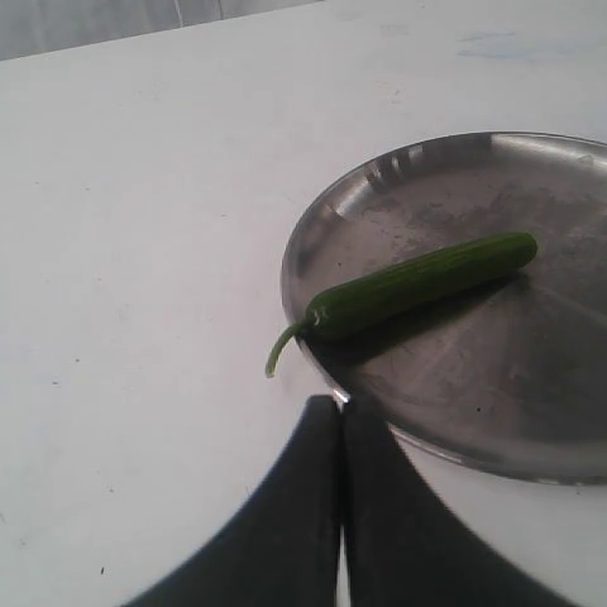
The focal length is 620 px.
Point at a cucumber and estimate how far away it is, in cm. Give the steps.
Location: (421, 282)
Edge pixels: (277, 341), (531, 235)
Size in pixels = sqrt((531 - 277)^2 + (341 - 235)^2) = 275 px
Real size: about 14.6 cm
Depth = focal length * real size / size in pixels = 620 * 14.6 / 275 = 32.9 cm
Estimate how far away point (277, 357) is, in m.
0.298
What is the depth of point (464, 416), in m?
0.266
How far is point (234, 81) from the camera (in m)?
0.575
